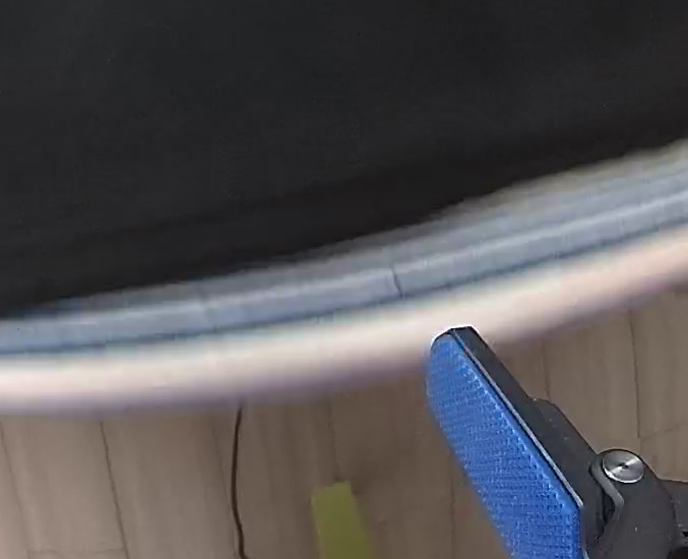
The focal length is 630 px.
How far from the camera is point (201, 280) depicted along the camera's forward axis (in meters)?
0.148

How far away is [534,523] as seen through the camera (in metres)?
0.083

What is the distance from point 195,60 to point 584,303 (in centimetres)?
12.0

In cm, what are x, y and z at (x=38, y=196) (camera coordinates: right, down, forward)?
(-7.4, -1.9, 13.8)

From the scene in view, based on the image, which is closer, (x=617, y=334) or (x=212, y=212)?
(x=212, y=212)

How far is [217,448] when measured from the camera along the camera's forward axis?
1.990 feet

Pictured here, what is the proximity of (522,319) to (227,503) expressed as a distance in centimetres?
52.3

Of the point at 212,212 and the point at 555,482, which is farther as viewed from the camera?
the point at 212,212

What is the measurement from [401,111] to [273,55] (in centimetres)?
3.4

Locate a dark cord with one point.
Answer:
[237, 519]

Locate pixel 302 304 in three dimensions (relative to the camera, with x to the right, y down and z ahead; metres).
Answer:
(-0.010, 0.006, 0.151)

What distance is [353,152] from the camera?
0.482 ft

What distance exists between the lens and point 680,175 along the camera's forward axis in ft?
0.544

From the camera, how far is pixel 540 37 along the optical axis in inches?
5.96

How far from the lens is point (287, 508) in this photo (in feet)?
2.022

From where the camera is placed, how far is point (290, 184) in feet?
0.477

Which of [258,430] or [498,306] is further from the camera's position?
[258,430]

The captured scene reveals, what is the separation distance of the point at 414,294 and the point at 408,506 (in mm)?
538
